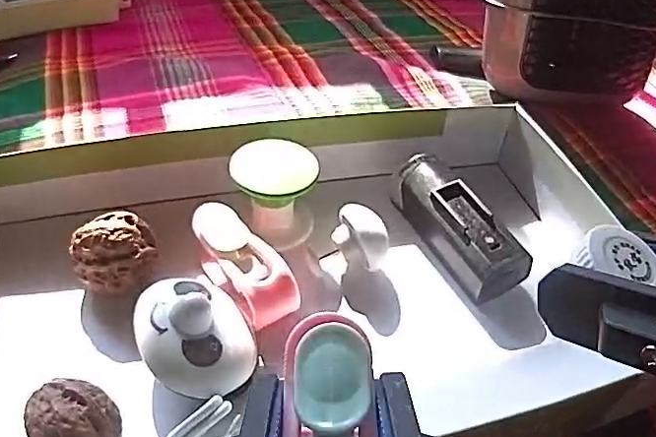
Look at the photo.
> If the wrist turned the camera away from the white panda-shaped gadget, would it be turning right or left?
right
> Splitting the photo down the middle, which half would be safe to throw away if the part of the open cardboard box near 229,141 is needed, left or right?
right
> If you removed whichever of the white panda-shaped gadget or the white knob is further left in the image, which would remain?
the white knob
> If a tracker's offset is estimated x minus true x (rightward positive), and it put the estimate on the pink-and-white clip when the truth was the white knob, is the offset positive or negative?
negative
